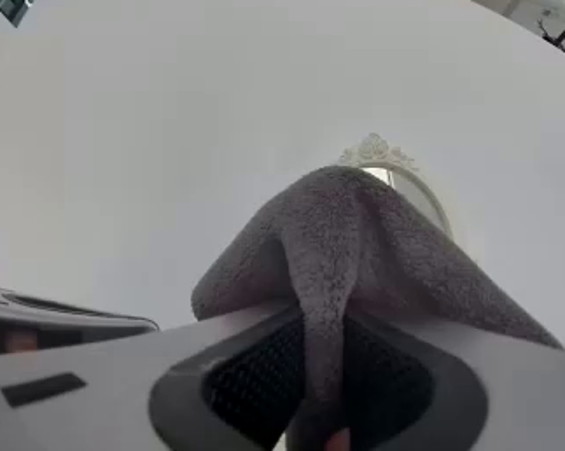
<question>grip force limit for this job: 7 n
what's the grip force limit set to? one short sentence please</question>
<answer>the grip force limit is 7 n.</answer>
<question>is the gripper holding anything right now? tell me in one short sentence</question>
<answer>yes, it's holding a fuzzy grey cloth between its fingers.</answer>
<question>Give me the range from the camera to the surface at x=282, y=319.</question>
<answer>About 9.6 centimeters.</answer>
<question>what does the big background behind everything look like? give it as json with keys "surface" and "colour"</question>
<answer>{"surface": "plain wall", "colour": "white"}</answer>
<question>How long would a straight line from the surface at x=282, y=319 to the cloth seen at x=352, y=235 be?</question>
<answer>About 3.9 centimeters.</answer>
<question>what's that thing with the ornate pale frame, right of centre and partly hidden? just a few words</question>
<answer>a mirror with a decorative frame</answer>
